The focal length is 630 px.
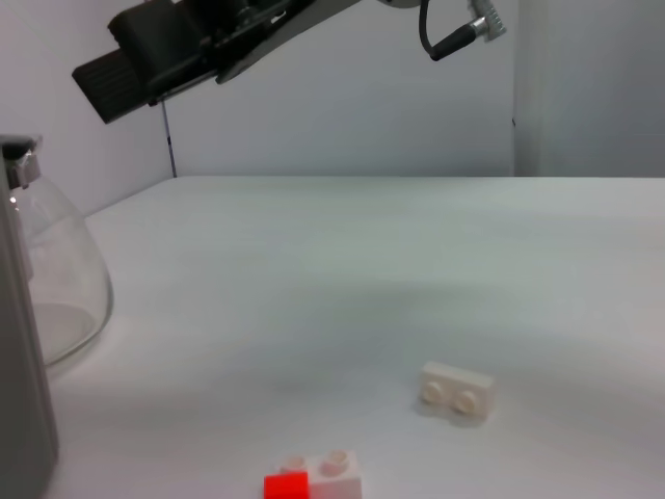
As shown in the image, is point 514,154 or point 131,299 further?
point 514,154

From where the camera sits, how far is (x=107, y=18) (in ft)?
2.115

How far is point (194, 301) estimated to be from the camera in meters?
0.412

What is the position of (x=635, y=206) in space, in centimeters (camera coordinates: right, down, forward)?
(25.5, -3.9, 52.7)

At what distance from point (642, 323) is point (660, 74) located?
1.315 ft

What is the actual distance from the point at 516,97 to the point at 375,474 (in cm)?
52.5

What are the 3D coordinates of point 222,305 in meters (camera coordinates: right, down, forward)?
(-0.066, 0.033, 0.404)

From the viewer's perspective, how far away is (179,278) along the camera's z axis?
17.87 inches

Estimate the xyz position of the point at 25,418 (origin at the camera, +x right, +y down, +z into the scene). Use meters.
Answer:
(-0.106, 0.058, 0.225)

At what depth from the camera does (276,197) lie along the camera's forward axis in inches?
25.40

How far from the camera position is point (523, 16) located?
64.0 centimetres

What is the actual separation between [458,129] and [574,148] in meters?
0.122

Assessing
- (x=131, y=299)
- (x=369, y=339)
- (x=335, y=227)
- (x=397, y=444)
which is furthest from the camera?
(x=335, y=227)

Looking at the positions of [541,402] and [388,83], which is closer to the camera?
[541,402]

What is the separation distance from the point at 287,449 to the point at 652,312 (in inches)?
8.77

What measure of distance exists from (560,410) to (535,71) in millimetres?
472

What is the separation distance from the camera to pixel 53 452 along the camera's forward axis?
9.62 inches

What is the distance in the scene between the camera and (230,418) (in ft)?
0.946

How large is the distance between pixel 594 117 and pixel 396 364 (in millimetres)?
464

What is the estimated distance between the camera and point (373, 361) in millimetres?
326

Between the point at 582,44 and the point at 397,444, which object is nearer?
the point at 397,444

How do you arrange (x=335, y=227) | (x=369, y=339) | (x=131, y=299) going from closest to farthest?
(x=369, y=339)
(x=131, y=299)
(x=335, y=227)

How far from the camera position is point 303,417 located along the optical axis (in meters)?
0.285
